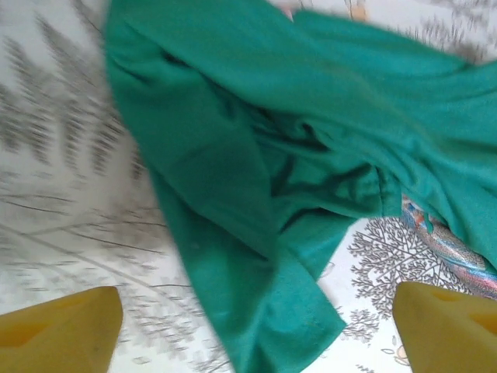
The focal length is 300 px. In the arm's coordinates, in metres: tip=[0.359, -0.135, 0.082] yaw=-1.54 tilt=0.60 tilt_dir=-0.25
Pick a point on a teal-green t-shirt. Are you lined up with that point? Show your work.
Teal-green t-shirt: at (257, 156)
Where the gripper would land if lowered vertically: (238, 275)
Offset right in the image ≈ 0.009 m
Offset up in the image ≈ 0.054 m
Image right, in the arm's axes = (cos(yaw), sin(yaw)) = (cos(-1.54), sin(-1.54)) = (0.031, -1.000)
Image up, in the arm's axes = (-sin(yaw), cos(yaw)) = (1.000, 0.031)
Move = offset right * image right + offset up * image up = 0.009 * (0.031, -1.000) + 0.054 * (1.000, 0.031) = (0.054, -0.007) m
New position = tip + move = (0.359, -0.135) + (0.054, -0.007) = (0.413, -0.142) m
Length of the move = sqrt(0.054^2 + (-0.007)^2) = 0.054 m
Lined up (within 0.02 m)? 0.054 >= 0.02, so no
